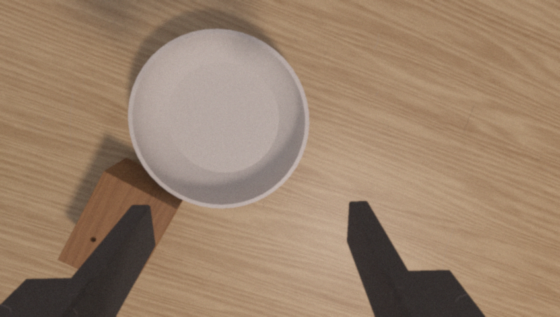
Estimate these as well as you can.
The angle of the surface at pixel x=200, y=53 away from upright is 49 degrees.
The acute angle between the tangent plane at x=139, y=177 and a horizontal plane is 90 degrees.
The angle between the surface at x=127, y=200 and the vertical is 90 degrees.
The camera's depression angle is 77 degrees.
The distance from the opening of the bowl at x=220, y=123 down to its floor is 3 cm.
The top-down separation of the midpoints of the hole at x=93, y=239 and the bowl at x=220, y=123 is 15 cm.
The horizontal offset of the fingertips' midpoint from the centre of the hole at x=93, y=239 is 16 cm.
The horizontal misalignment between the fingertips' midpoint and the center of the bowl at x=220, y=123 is 4 cm.
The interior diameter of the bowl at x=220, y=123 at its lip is 14 cm.
